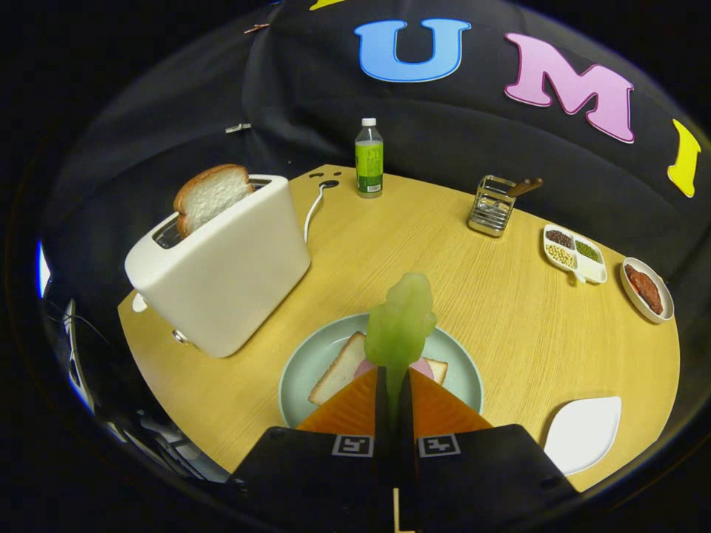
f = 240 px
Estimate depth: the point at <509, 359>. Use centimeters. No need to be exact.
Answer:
Looks like 24 cm.
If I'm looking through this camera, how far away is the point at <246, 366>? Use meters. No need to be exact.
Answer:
The camera is 0.28 m from the point at <246, 366>.
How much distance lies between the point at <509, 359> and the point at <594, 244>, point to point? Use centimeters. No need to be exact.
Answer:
It's about 46 cm.
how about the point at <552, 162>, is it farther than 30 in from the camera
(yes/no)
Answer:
No.
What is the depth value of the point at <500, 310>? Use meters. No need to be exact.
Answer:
I'd estimate 0.30 m.
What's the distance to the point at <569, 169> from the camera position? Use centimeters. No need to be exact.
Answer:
Approximately 38 cm.
